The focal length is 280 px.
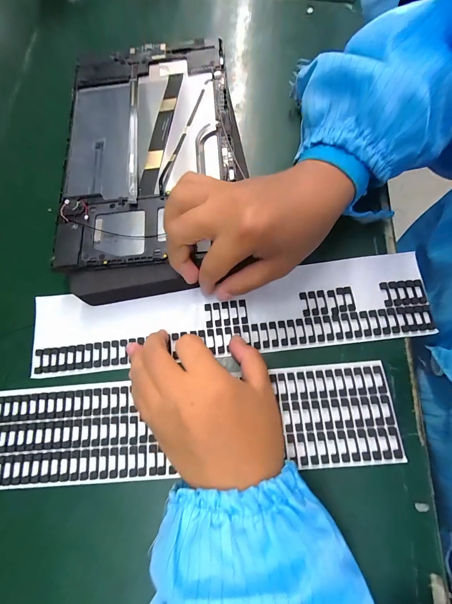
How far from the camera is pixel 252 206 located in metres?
0.167

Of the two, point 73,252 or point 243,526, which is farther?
point 73,252

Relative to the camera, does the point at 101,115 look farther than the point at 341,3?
No

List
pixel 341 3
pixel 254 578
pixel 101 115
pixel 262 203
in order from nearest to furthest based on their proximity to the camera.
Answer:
1. pixel 254 578
2. pixel 262 203
3. pixel 101 115
4. pixel 341 3

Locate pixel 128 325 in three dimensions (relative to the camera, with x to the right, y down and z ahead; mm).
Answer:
(-80, 20, 230)

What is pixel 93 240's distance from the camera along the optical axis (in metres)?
0.229

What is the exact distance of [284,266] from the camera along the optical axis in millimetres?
188

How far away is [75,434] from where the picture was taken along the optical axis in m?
0.204

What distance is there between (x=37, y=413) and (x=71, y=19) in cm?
47.1

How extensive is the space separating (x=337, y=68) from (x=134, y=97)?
186 mm

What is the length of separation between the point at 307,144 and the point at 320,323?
0.130m

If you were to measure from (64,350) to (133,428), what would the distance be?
0.084 m

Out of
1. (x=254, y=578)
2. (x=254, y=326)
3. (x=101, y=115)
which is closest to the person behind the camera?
(x=254, y=578)

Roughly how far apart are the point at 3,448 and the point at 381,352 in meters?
0.288

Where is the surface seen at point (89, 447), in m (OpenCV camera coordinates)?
(-0.098, 0.106, 0.199)

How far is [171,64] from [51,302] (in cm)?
25.4

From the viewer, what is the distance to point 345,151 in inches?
7.40

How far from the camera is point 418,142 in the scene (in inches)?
7.13

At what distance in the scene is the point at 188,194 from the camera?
187mm

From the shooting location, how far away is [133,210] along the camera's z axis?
0.774ft

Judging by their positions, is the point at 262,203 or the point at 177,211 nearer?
the point at 262,203

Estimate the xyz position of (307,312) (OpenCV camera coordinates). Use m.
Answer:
(0.064, 0.009, 0.223)

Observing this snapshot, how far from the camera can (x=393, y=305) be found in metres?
0.219
